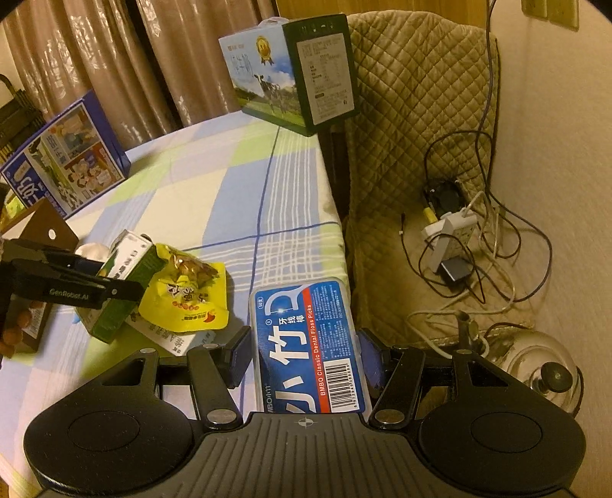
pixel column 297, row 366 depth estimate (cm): 12.0
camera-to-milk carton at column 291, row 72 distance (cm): 36.9
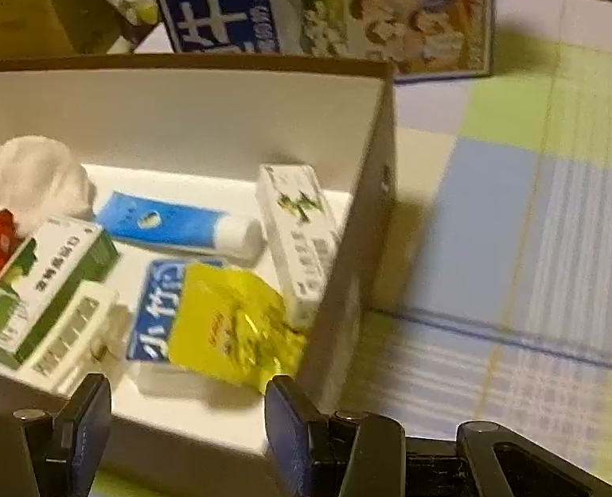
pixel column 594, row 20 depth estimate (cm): 56.5
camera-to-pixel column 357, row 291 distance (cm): 30.9
